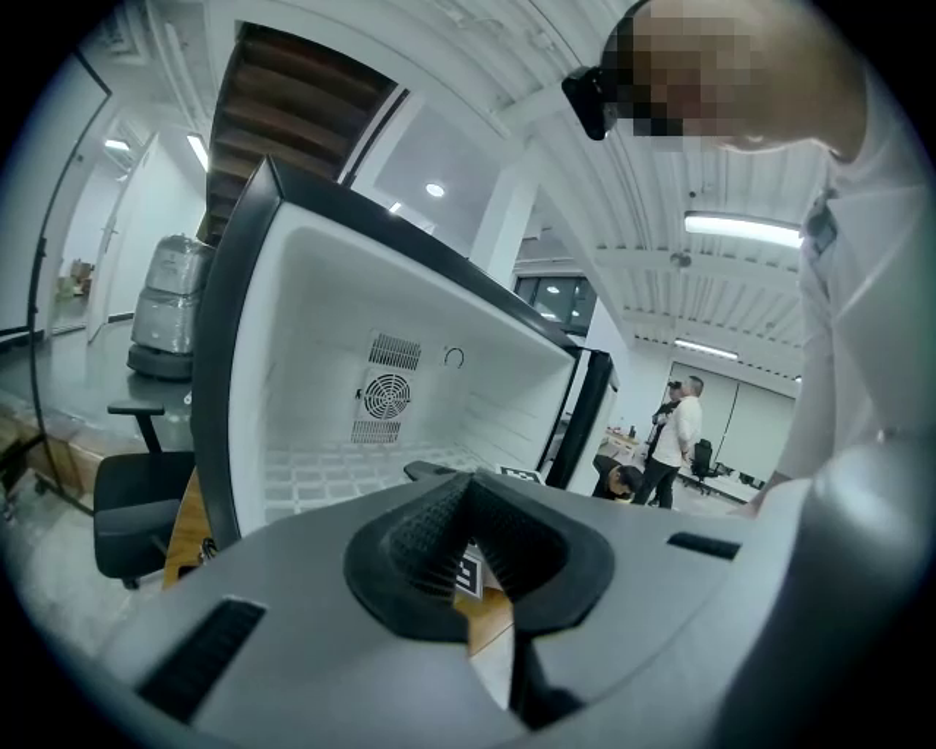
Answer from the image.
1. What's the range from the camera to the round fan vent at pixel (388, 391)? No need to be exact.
37 cm
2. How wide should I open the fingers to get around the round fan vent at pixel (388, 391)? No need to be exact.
8 cm
